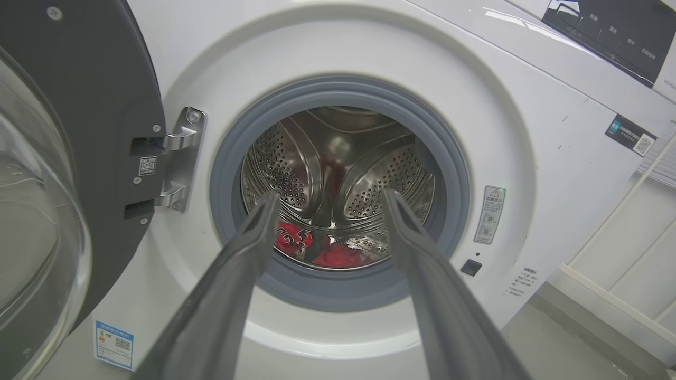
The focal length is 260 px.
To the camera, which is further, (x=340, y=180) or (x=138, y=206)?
(x=340, y=180)

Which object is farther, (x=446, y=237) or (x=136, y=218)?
(x=446, y=237)

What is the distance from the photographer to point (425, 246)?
0.254 ft

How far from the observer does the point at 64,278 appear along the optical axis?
6.89 inches

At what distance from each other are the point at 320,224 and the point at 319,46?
593 millimetres

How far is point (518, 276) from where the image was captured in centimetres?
34.8

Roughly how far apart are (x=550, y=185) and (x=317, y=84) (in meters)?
0.30

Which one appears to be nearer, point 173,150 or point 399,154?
point 173,150

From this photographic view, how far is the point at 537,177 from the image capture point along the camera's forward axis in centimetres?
29.6

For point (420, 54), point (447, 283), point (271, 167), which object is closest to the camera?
point (447, 283)

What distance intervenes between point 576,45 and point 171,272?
0.56 meters

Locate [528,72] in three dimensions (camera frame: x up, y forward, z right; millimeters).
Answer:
(115, 258, 199)

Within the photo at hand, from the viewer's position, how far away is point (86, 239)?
0.16m

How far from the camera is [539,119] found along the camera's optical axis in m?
0.27

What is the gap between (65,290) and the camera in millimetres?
172

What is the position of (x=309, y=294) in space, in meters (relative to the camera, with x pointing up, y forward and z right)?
(-0.170, 0.399, -0.040)

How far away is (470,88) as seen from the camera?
278 millimetres

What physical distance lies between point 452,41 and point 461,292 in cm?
26.6

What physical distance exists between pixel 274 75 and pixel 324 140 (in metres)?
0.41

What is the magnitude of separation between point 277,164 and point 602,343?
179.2cm

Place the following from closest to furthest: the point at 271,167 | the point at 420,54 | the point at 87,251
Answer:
1. the point at 87,251
2. the point at 420,54
3. the point at 271,167

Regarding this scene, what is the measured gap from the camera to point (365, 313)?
409mm

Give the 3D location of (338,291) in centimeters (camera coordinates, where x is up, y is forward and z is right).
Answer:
(-17.2, 41.6, 0.5)
